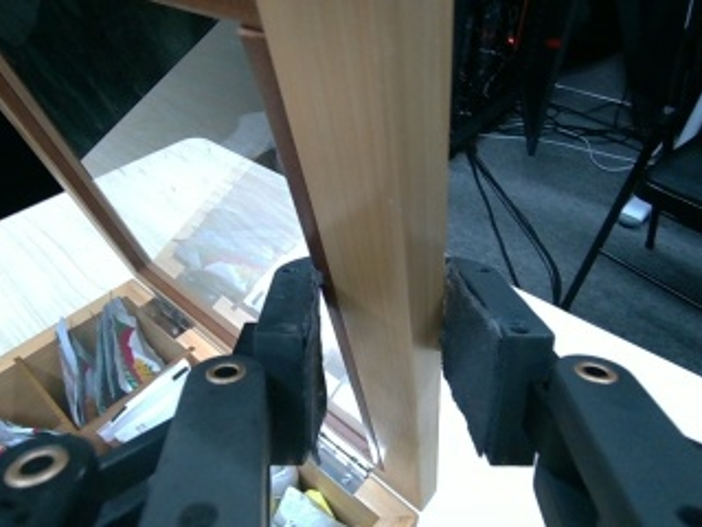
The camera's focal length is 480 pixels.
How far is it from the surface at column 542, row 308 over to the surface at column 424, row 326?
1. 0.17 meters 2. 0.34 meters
2
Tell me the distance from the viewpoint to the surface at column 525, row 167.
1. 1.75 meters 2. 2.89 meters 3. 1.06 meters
1
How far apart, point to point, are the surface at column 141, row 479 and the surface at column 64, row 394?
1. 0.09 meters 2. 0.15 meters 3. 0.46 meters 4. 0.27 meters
4
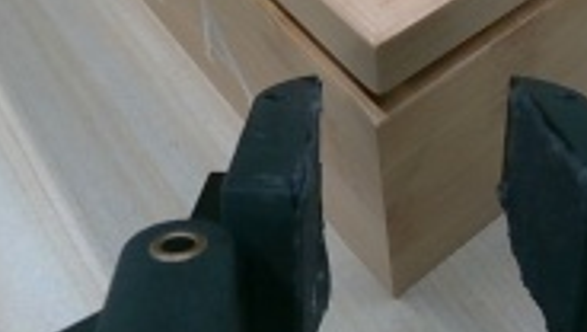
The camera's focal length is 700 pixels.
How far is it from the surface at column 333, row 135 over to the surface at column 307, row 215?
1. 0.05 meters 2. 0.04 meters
1
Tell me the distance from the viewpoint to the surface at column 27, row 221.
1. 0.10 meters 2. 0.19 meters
2
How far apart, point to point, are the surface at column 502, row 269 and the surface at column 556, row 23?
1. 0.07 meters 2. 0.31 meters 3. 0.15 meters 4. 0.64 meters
1
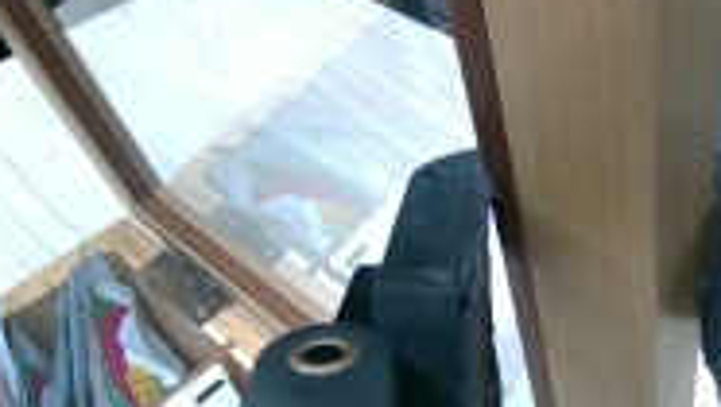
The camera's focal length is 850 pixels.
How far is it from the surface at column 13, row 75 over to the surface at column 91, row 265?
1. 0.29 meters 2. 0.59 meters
1
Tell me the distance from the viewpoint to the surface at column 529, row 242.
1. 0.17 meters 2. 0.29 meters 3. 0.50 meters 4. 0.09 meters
4
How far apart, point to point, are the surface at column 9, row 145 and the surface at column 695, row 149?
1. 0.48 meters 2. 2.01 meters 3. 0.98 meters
1
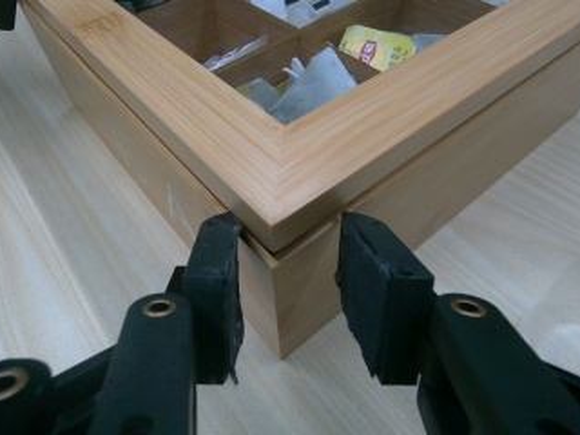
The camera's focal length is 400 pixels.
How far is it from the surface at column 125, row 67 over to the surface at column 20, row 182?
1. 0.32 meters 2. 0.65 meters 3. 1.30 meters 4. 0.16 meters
4
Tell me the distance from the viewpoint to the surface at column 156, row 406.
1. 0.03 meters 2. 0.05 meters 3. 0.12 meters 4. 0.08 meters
2
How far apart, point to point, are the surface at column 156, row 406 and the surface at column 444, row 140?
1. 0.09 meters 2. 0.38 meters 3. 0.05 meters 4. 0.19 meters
1
